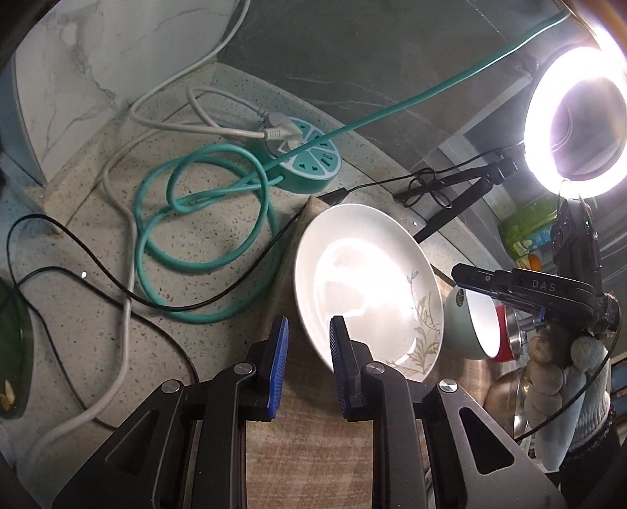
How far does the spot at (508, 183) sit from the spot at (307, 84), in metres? Going straight from the spot at (307, 84) to the spot at (508, 183) covers 0.50 m.
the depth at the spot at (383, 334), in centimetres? From where the picture was taken, the spot at (383, 334) is about 22 cm away.
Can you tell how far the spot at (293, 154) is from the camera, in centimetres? In camera coordinates, the spot at (293, 154) has a depth of 23 cm.
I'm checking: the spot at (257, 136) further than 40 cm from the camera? no
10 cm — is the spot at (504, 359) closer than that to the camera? no
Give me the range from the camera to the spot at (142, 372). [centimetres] The z-distance from the camera to the spot at (142, 372) is 14 cm.
